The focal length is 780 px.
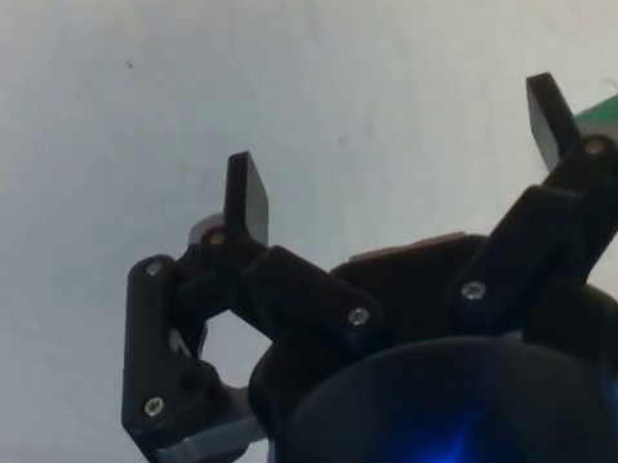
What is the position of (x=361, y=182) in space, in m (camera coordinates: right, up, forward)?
(0.031, 0.029, 0.464)

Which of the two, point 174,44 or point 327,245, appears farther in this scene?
point 327,245

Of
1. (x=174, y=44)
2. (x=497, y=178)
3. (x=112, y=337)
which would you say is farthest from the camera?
(x=112, y=337)

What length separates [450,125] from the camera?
44.1 centimetres

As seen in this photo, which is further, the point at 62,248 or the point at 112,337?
the point at 112,337

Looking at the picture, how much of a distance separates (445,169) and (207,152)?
139mm

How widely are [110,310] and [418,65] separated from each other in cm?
26.0

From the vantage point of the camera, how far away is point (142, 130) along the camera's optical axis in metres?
0.429

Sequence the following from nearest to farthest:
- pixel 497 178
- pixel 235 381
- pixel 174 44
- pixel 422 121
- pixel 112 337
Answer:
pixel 174 44
pixel 422 121
pixel 497 178
pixel 112 337
pixel 235 381

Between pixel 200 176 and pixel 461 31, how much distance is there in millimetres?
164

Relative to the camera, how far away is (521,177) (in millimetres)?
469

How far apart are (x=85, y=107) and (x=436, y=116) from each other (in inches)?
7.50

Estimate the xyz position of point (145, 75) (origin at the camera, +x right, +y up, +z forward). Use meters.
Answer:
(-0.085, 0.081, 0.406)

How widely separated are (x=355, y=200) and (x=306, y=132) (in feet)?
0.195

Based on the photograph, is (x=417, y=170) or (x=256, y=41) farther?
(x=417, y=170)

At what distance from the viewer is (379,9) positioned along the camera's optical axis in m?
0.391

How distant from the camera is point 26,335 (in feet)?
1.756

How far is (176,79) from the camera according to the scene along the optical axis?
0.409 metres

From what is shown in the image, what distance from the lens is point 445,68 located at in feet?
1.366

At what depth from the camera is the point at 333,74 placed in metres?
0.413

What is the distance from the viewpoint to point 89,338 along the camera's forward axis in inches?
21.31

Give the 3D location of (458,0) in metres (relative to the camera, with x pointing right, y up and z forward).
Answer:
(0.073, 0.113, 0.391)

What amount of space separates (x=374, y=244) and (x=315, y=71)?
132 millimetres
